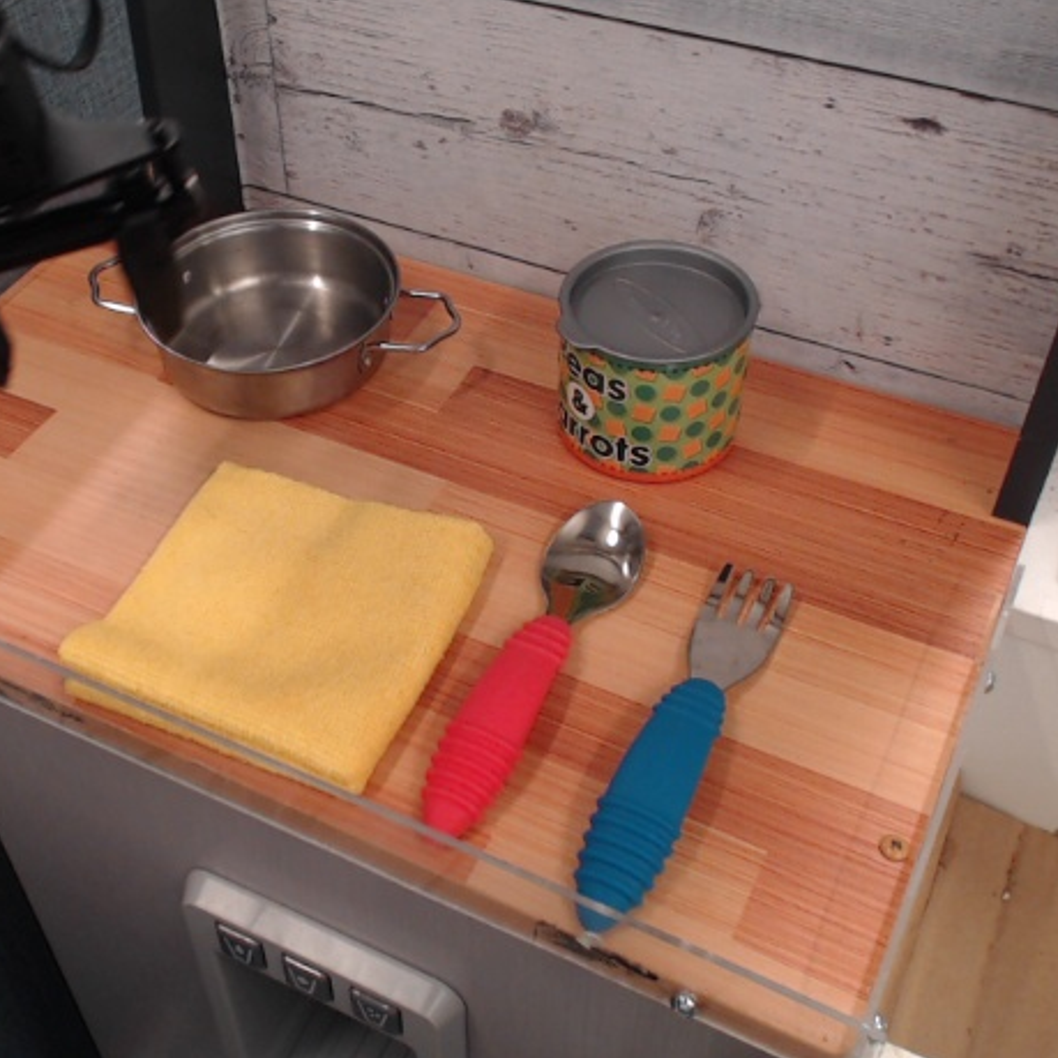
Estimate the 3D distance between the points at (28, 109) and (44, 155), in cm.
1.3
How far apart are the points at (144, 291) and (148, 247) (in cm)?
1.7
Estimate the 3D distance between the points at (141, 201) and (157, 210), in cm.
0.8
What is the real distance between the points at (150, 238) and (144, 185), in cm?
1.5
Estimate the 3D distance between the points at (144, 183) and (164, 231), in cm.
1.6
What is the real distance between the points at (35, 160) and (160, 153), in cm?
3.4
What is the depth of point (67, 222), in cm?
40.9
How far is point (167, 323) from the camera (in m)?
0.435
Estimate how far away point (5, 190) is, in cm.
38.7
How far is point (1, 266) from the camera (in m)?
0.413
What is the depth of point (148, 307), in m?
0.427
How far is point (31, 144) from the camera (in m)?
0.380
